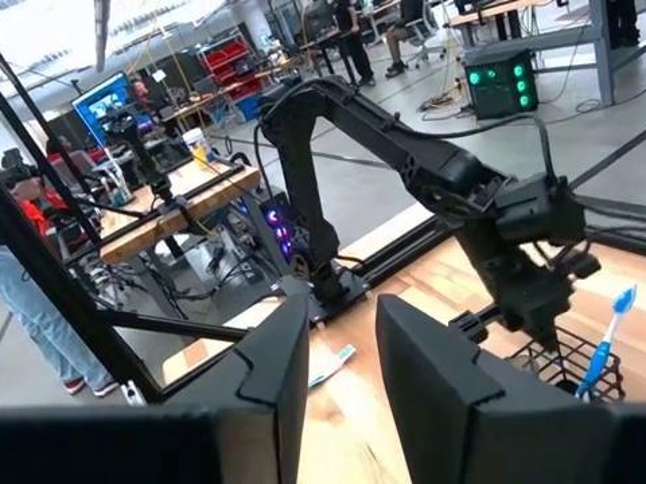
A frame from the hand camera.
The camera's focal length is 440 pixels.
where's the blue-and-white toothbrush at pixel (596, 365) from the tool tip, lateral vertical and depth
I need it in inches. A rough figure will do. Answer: 10 inches right, 8 inches down, 9 inches forward
